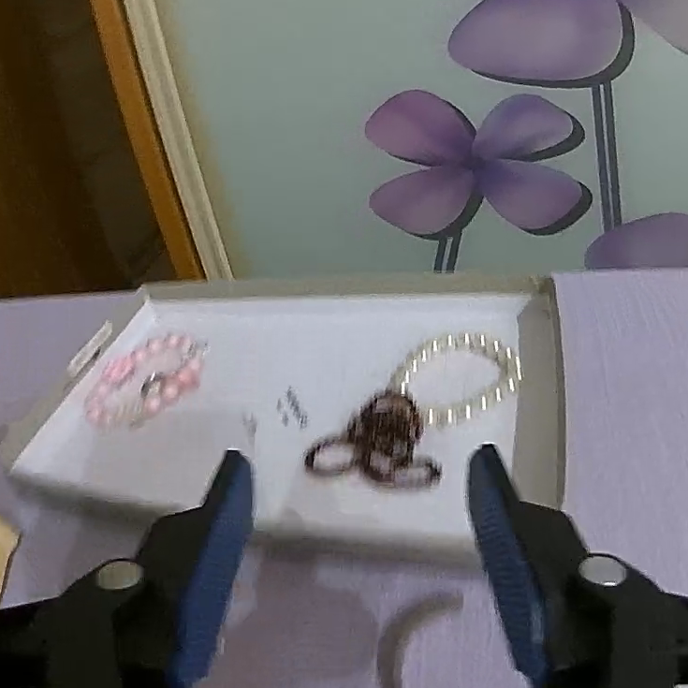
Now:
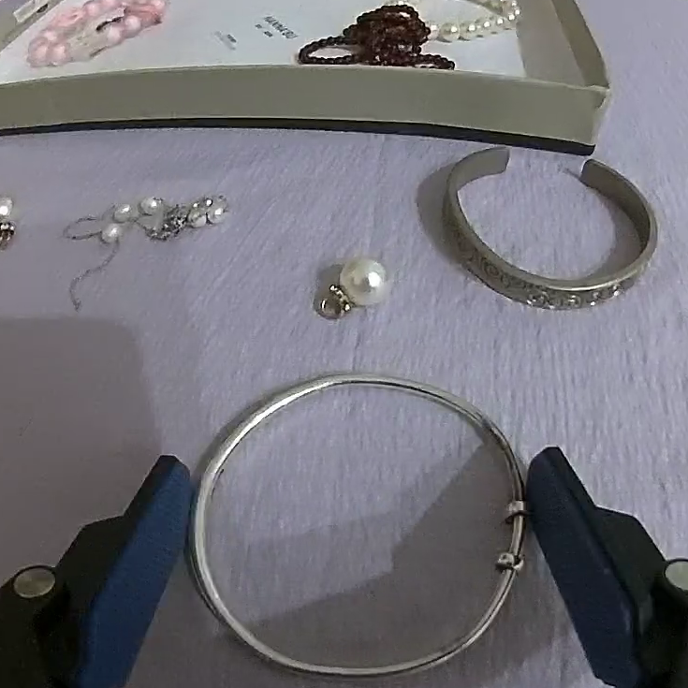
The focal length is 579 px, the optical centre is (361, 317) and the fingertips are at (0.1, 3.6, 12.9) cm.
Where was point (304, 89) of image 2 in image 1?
[297, 525]
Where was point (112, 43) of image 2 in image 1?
[153, 414]
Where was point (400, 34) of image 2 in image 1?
[396, 431]
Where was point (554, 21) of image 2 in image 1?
[552, 375]
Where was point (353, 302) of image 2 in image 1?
out of view
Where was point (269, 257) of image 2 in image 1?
[255, 686]
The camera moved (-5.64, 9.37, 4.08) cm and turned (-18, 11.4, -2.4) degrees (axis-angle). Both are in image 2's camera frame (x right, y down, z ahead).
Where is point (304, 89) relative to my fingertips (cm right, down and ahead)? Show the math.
Same point in image 1: (297, 525)
Lens distortion: too large to triangulate
Depth ~ 18.7 cm
Right of the camera ~ -1.9 cm
Down from the camera ~ -7.8 cm
Offset = (right, down, depth) - fingertips = (-1.9, -7.8, 18.7) - (0.1, 3.6, 12.9) = (-2.0, -11.4, 5.8) cm
If I closed now, would that point be between the fingertips? no
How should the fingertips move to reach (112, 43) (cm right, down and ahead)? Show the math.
Same point in image 1: (153, 414)
Lens distortion: too large to triangulate
Depth ~ 25.9 cm
Right of the camera ~ -13.0 cm
Down from the camera ~ -14.4 cm
Offset = (right, down, depth) - fingertips = (-13.0, -14.4, 25.9) - (0.1, 3.6, 12.9) = (-13.1, -18.0, 13.0) cm
If I closed now, would that point be between the fingertips? no
